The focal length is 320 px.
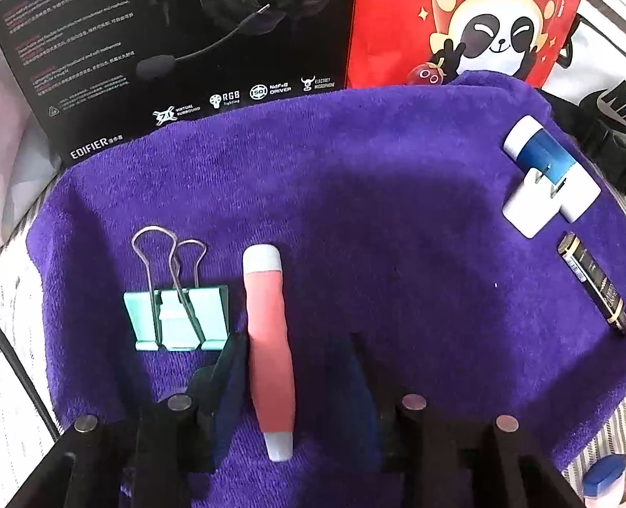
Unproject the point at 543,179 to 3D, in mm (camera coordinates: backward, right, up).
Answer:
(-148, 137, 45)

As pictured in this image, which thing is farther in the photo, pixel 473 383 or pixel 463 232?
pixel 463 232

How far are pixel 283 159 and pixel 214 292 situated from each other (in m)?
0.084

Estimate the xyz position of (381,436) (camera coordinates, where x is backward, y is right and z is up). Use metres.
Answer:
(-0.069, 0.018, -0.045)

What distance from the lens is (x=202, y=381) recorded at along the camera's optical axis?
3.36 inches

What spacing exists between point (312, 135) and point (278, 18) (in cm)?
7.7

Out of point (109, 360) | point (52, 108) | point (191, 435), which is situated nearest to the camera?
point (191, 435)

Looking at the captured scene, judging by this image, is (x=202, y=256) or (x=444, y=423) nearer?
(x=444, y=423)

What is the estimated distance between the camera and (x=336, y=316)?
13.3 centimetres

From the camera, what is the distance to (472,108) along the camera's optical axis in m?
0.185

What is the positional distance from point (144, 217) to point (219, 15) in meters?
0.119

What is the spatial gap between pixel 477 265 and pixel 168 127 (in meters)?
0.173

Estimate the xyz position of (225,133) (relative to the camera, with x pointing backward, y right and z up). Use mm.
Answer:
(-148, -43, 61)

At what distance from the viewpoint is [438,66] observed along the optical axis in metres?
0.186

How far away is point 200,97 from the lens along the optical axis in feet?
0.572

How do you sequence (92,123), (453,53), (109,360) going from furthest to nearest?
(453,53), (92,123), (109,360)

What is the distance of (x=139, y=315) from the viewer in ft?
0.366

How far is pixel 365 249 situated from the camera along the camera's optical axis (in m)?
0.150

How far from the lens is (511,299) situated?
141 millimetres

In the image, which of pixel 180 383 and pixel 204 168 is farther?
pixel 204 168

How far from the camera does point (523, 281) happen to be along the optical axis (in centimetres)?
14.7

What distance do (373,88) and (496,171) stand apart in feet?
0.327

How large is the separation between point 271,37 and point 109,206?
13.3 cm
